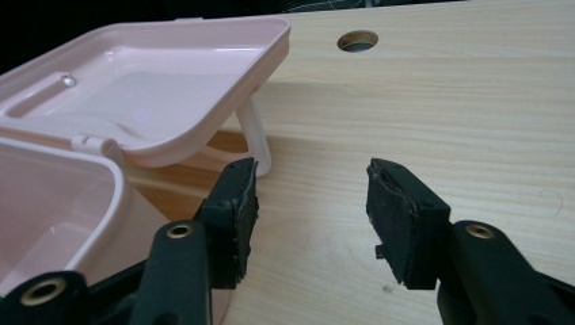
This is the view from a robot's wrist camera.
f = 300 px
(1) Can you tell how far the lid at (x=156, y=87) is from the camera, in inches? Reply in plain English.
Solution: The estimated depth of the lid at (x=156, y=87) from the camera is 9 in.
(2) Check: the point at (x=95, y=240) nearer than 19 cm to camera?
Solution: Yes.
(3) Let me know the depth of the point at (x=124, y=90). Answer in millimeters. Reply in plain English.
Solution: From the lens, the point at (x=124, y=90) is about 244 mm away.
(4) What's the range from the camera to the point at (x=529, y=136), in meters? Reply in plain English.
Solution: The point at (x=529, y=136) is at a depth of 0.23 m.
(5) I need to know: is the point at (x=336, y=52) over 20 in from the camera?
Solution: No.
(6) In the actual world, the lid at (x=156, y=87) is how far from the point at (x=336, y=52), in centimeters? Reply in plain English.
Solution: The actual distance between the lid at (x=156, y=87) and the point at (x=336, y=52) is close to 21 cm.
